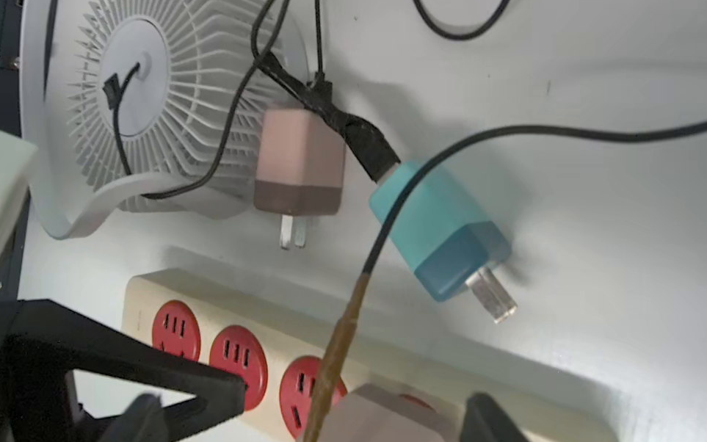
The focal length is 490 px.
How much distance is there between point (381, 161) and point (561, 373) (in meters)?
0.102

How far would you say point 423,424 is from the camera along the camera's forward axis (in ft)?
0.625

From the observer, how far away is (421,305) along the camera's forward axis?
23.4cm

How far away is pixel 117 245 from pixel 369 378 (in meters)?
0.217

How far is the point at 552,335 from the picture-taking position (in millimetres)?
208

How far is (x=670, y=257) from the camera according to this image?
18.7cm

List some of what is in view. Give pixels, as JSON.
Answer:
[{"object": "brown sleeve", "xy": [337, 359]}]

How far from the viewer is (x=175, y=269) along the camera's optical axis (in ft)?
1.024

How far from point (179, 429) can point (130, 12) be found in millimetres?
180

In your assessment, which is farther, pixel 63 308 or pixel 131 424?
pixel 63 308

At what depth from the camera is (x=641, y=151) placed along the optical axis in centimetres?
18.8

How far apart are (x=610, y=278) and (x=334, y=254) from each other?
4.70 inches

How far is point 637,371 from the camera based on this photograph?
0.643 ft

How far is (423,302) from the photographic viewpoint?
0.234 metres

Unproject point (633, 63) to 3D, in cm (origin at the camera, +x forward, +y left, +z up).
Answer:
(18.6, -10.3, 5.5)

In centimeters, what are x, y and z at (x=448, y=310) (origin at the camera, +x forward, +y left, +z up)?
(22.9, -4.0, -3.4)

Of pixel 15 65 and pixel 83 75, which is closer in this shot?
pixel 83 75

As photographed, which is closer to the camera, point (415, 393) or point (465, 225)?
point (465, 225)
